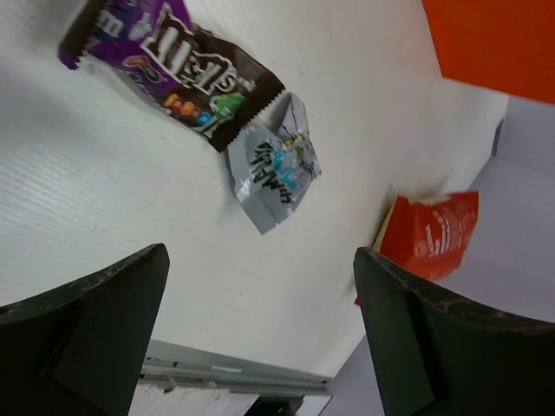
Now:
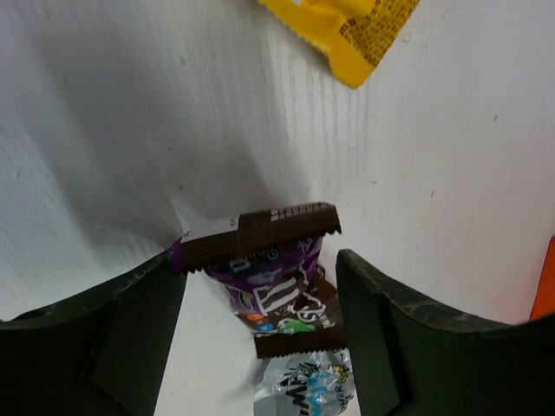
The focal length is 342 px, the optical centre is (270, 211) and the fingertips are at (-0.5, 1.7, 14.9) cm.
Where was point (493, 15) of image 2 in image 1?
out of view
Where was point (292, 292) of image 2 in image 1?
[183, 45]
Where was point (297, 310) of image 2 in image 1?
[207, 71]
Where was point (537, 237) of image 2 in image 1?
out of view
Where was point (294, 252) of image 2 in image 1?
out of view
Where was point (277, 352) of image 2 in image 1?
[230, 138]
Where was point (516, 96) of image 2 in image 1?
out of view
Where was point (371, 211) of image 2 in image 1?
out of view
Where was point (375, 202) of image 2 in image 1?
out of view
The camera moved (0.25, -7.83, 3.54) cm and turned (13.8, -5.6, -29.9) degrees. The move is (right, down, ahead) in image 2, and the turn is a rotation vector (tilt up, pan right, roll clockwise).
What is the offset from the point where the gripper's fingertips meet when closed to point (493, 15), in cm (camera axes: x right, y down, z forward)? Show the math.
Match in image 1: out of view, so can't triangulate
Estimated depth ≈ 13.4 cm
Right of the camera ≈ 8.9 cm
Down from the camera ≈ -7.8 cm
From the fingertips = (right, down, depth) - fingertips = (8.9, -7.8, 13.4) - (-0.5, 1.7, 14.9) = (9.4, -9.5, -1.5) cm
Would the fingertips close on that exact spot? no
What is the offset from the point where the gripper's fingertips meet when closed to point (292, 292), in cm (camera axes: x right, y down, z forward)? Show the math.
Match in image 1: (183, 45)
Lens distortion: small
Without the rotation = (183, 45) rotated by (-13.8, 5.6, 29.9) degrees = (287, 125)
Shift in y = 125 - 292 = -167 px
Pixels from centre = 125 - 211 = -86 px
Depth = (focal length · move down - pixels from centre · move ahead) / shift = (342 · (-7.83) - (-86) · 3.54) / (-167) = (-2677.86 - (-304.44)) / (-167) = -2373.42 / (-167) = 14.2 cm
Right of the camera = (x - centre x) · depth / focal length = (292 - 270) · 14.2 / 342 = 0.9 cm
Down from the camera = (y - centre y) · depth / focal length = (292 - 211) · 14.2 / 342 = 3.4 cm
From the fingertips = (right, down, depth) - fingertips = (0.9, 3.4, 14.2) - (-0.5, 1.7, 14.9) = (1.4, 1.7, -0.7) cm
Would the fingertips close on that exact spot? yes
